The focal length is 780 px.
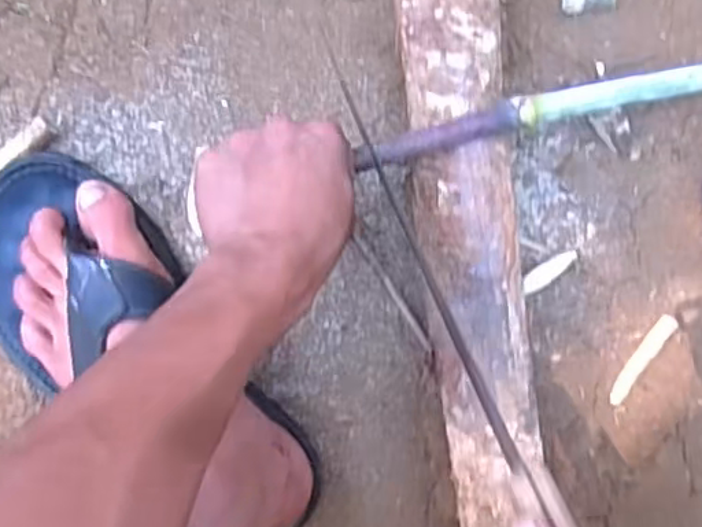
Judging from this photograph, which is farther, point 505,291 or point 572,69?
point 572,69

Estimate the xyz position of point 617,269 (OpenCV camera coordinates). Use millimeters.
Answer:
(187, 4, 530)

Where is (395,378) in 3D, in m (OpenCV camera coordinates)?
(0.031, 0.077, 0.535)

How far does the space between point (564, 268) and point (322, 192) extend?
20.0cm

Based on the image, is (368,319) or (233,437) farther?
(368,319)

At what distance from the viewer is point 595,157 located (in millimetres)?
525

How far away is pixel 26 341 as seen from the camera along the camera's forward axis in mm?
504

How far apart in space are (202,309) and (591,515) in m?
0.338

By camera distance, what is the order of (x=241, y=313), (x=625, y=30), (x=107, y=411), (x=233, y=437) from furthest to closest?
1. (x=625, y=30)
2. (x=233, y=437)
3. (x=241, y=313)
4. (x=107, y=411)

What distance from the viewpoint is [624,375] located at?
0.531m

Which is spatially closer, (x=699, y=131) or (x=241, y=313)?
(x=241, y=313)

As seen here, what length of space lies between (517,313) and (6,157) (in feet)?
1.082

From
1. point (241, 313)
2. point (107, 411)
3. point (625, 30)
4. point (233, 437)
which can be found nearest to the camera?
point (107, 411)

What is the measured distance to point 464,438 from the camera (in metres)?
0.487

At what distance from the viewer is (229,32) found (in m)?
0.523

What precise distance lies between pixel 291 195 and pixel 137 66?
0.593 ft

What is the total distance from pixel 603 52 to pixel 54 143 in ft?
1.200

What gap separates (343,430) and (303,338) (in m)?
0.067

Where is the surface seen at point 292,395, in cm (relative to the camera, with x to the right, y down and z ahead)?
(-3.6, 8.7, 53.3)

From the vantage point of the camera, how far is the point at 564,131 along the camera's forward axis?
1.722ft

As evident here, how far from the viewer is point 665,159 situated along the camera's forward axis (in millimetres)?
522

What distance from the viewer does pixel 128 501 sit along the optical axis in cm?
28.2

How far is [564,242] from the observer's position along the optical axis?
20.83 inches
